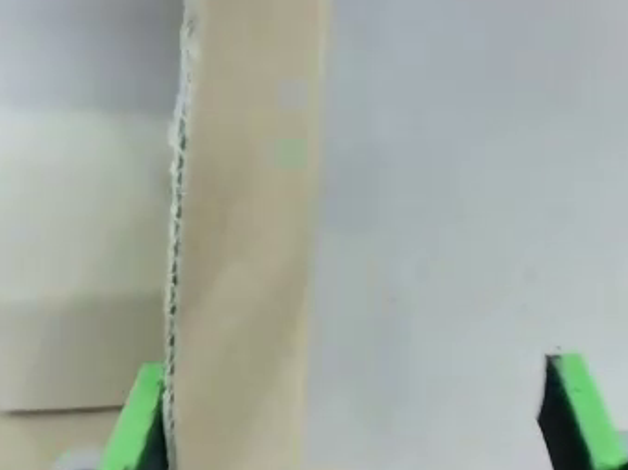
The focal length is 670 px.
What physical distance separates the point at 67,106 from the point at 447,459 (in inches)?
12.76

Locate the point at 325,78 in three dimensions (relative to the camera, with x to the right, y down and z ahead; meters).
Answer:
(0.006, -0.081, 0.339)

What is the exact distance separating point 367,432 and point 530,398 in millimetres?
125

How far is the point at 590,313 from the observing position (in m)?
0.444

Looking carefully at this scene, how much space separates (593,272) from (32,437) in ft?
1.200

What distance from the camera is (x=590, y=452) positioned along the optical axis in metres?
0.106

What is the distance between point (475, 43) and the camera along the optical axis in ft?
1.192

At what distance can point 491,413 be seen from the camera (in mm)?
434

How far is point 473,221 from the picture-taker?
390 mm

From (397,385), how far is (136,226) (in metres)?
0.186

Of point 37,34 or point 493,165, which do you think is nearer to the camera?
point 37,34

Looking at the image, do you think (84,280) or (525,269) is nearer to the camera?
(84,280)

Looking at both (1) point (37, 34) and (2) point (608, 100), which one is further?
(2) point (608, 100)

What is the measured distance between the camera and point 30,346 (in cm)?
31.5

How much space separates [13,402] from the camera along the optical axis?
1.045ft

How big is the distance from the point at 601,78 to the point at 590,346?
0.192m

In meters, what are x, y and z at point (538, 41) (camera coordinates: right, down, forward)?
(0.136, -0.116, 0.378)

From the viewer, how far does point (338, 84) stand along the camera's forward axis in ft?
1.121

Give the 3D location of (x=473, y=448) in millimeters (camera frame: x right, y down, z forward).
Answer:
(108, 148, 437)

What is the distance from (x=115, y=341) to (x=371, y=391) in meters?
0.155

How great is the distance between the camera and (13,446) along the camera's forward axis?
0.960ft
